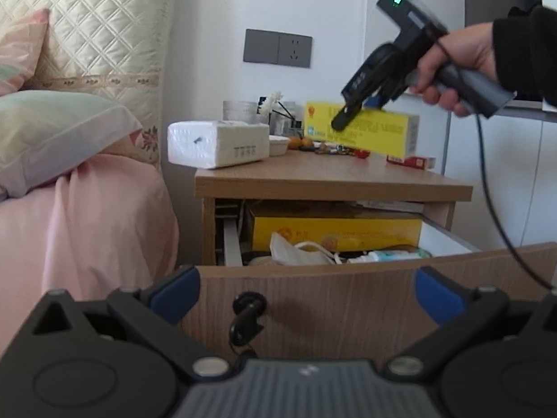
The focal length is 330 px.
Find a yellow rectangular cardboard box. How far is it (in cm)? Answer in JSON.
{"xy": [375, 130], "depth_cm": 40.9}
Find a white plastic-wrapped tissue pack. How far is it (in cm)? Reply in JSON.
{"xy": [197, 144], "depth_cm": 40.1}
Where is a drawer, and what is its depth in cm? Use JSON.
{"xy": [357, 311], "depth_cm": 23.7}
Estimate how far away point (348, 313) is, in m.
0.236
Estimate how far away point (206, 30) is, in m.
0.710
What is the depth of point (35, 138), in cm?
27.2
